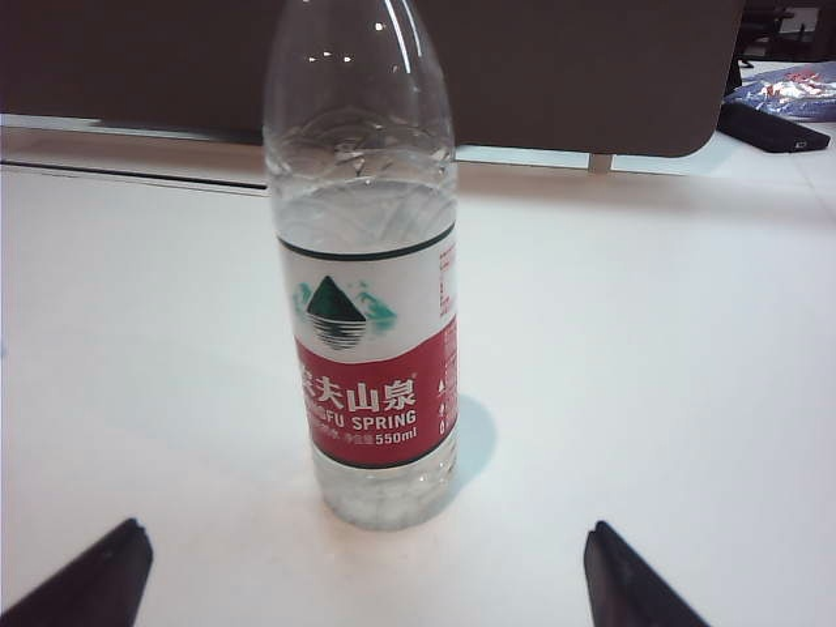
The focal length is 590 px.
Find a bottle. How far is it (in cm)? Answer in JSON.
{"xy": [358, 129], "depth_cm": 16.5}
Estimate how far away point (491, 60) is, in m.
0.583
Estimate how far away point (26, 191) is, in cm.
61.9
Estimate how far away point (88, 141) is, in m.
0.773
